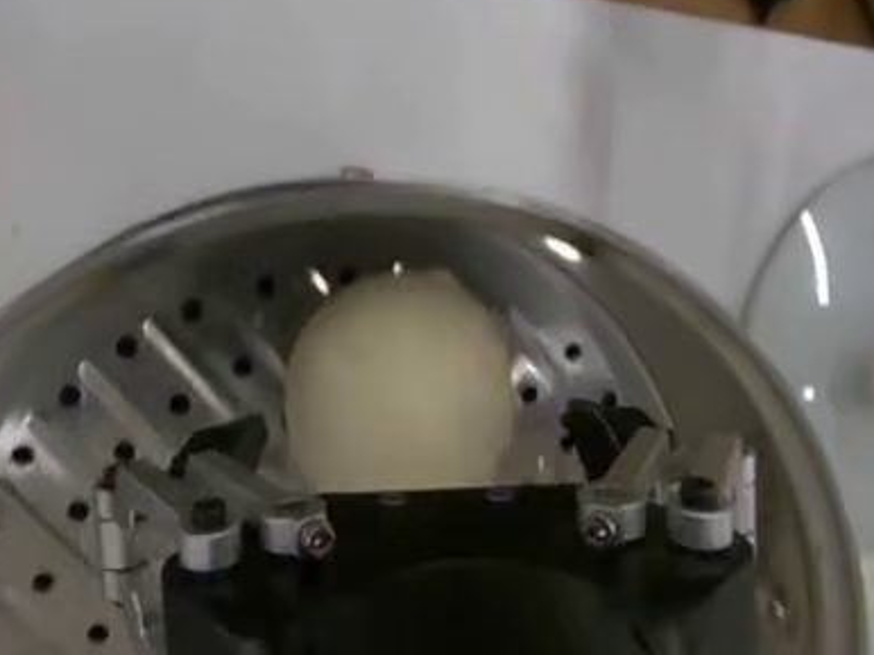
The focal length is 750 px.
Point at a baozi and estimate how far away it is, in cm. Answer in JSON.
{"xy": [397, 366], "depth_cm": 21.2}
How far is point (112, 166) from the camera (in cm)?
36.7
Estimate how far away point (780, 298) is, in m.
0.455
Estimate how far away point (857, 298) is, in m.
0.465
